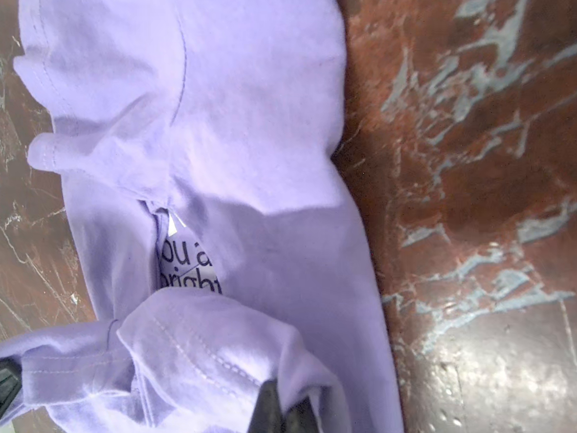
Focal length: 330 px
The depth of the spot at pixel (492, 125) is 103 millimeters.
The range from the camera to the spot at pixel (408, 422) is 145 millimeters.
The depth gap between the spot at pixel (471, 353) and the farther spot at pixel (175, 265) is 70 millimeters.
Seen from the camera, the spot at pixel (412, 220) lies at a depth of 123 millimeters.
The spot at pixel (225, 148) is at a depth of 136 millimeters.
